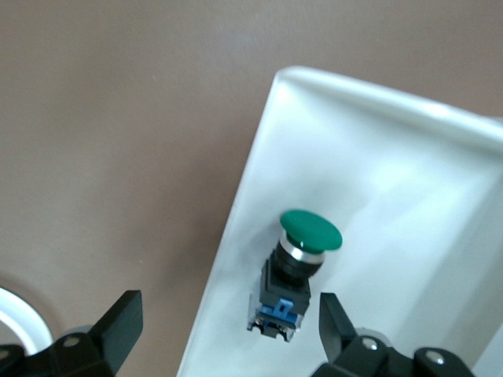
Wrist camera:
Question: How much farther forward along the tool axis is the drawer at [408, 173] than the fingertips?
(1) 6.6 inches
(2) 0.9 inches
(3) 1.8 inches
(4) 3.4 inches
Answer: (3) 1.8 inches

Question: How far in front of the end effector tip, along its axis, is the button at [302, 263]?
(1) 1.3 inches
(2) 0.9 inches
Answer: (2) 0.9 inches

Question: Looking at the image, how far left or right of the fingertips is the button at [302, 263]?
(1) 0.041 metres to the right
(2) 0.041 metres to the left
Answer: (1) 0.041 metres to the right

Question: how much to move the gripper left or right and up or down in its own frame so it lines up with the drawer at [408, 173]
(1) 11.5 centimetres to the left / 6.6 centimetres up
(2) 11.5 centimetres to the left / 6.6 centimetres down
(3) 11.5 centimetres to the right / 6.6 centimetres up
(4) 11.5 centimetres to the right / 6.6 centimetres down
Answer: (3) 11.5 centimetres to the right / 6.6 centimetres up

